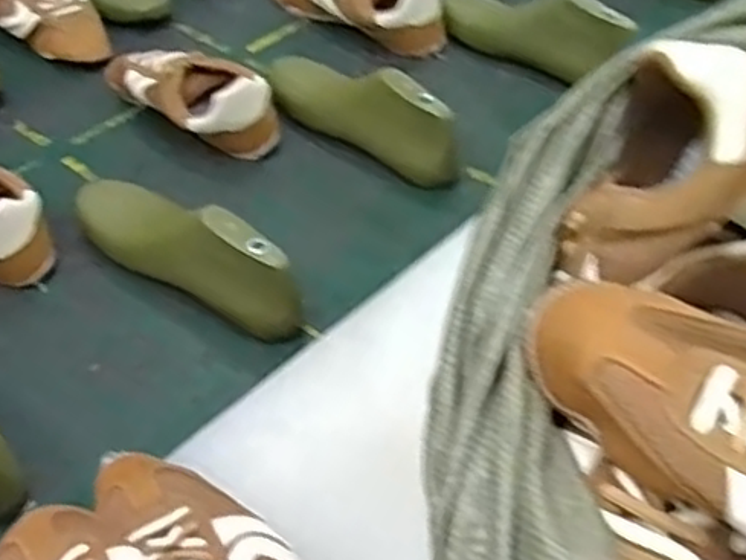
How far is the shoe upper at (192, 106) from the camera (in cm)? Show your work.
Opposite edges: (110, 61), (278, 145)
Real size ≈ 20.9 cm
Size in pixels = √((278 − 110)² + (145 − 61)²) = 188 px
Focal length ≈ 890 px
Distance from the camera = focal length × real size ÷ size in pixels = 890 × 20.9 ÷ 188 = 98.9 cm
